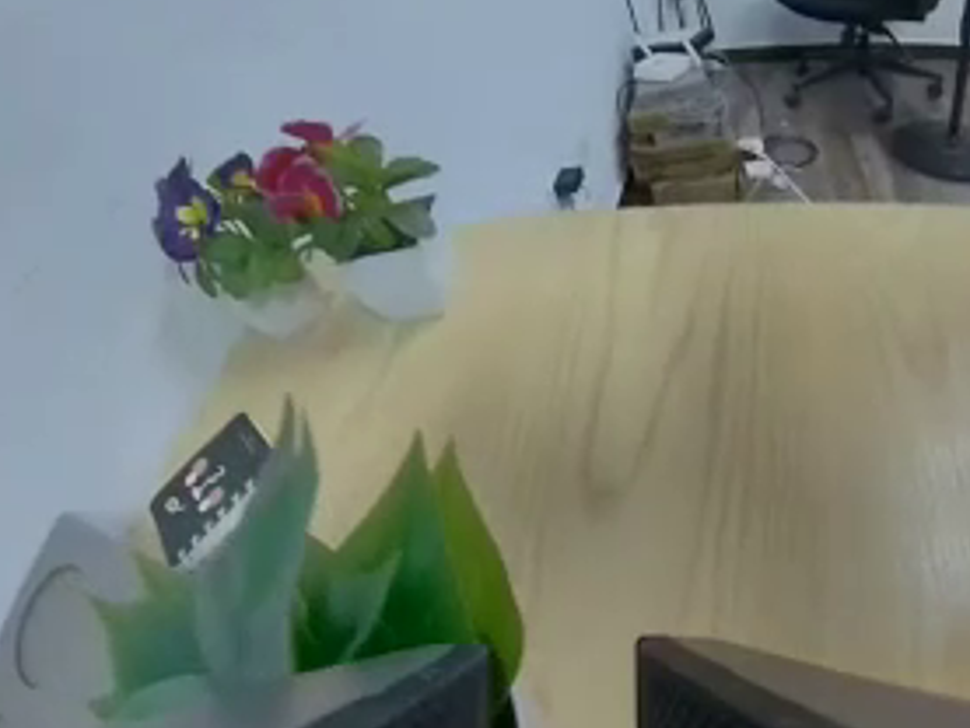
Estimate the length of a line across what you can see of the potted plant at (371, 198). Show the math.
Actual span ≈ 13.4 cm
Edges: (347, 133), (415, 317)
Apparent span = √((415 − 347)² + (317 − 133)²) = 196 px
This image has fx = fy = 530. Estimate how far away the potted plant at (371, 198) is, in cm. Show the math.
Distance = focal length × actual span ÷ apparent span = 530 × 13.4 ÷ 196 = 36.2 cm
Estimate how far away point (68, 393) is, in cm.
29.6
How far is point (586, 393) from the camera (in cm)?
31.3
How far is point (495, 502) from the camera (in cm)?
28.3
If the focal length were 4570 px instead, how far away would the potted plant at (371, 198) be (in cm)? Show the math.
Distance = focal length × actual span ÷ apparent span = 4570 × 13.4 ÷ 196 = 312.4 cm
